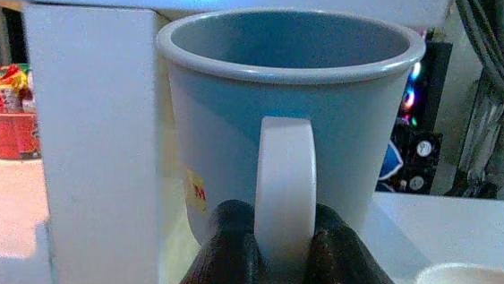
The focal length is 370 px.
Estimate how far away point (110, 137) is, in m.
0.261
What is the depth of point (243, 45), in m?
0.149
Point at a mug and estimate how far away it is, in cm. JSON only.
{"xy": [286, 95], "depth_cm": 8.8}
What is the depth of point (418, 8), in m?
0.245
